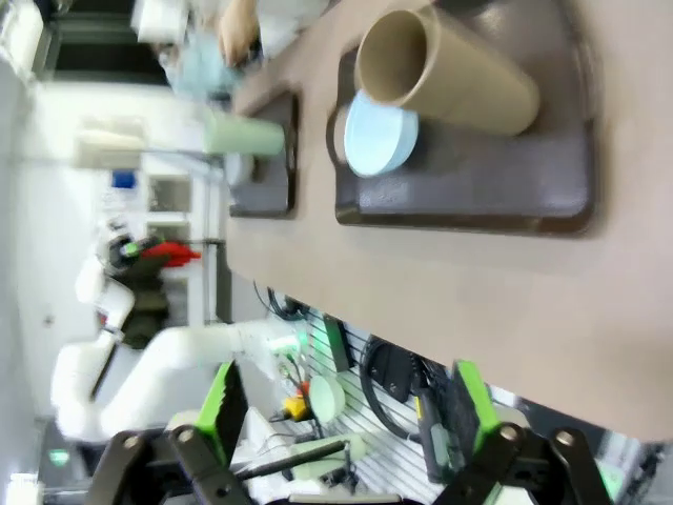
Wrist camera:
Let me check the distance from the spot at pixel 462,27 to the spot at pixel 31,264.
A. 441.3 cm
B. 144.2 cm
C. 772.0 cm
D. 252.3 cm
A
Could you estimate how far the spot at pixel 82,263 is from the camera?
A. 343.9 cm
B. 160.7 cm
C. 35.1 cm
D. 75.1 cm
A
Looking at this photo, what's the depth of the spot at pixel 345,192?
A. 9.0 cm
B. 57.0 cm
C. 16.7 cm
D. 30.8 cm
B
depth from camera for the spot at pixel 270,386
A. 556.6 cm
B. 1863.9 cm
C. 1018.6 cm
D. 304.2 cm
D
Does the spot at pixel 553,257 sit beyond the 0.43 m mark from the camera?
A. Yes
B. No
B
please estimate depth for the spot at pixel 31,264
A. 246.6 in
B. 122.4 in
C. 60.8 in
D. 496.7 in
B
